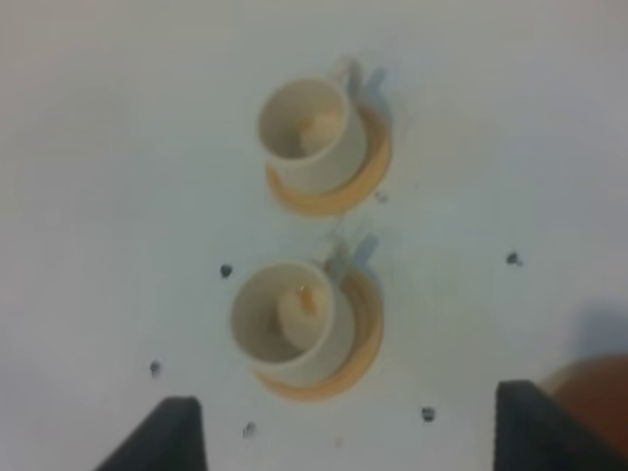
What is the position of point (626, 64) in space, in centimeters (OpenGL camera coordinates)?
(16.1, 8.8, -36.0)

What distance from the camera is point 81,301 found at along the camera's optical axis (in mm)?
415

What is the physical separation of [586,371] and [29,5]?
49.3 centimetres

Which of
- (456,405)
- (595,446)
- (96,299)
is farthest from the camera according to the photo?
(96,299)

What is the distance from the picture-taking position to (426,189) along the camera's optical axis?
0.368 metres

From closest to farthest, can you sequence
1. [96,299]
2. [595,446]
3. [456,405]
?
[595,446] < [456,405] < [96,299]

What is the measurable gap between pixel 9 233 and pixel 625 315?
374mm

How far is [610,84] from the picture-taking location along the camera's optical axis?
0.358 meters

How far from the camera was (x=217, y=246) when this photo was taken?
39.9 cm

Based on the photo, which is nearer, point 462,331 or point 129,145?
point 462,331

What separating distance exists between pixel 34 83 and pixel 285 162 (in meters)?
0.260

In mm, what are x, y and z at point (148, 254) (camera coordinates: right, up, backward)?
(-99, -12, -413)

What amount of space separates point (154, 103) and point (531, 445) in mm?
402

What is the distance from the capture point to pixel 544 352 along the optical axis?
1.030 ft

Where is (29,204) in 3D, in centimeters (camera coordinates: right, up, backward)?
(-19.1, 2.1, -46.4)

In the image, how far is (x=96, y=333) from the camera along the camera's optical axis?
1.319 ft

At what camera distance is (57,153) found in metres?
0.475

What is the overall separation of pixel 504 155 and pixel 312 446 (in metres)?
0.178

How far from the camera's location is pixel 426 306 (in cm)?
34.1

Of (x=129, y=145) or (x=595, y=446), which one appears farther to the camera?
(x=129, y=145)

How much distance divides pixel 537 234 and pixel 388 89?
126 millimetres

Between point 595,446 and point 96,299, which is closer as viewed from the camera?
point 595,446

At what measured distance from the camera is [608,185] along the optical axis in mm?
337
